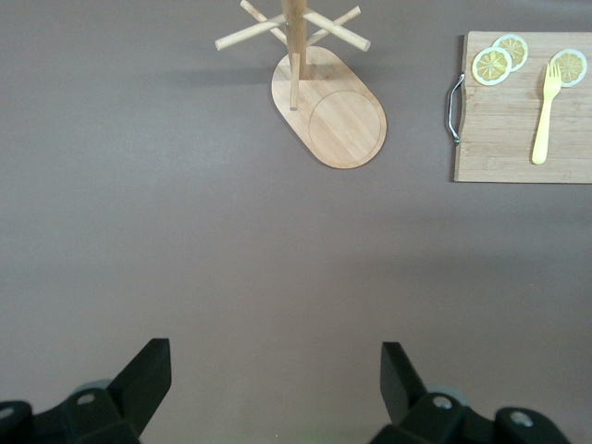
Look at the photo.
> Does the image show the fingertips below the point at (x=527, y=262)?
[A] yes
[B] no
A
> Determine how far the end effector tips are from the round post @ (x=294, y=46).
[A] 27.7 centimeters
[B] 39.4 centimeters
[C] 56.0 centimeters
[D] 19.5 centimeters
B
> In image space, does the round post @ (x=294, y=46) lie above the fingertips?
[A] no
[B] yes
B
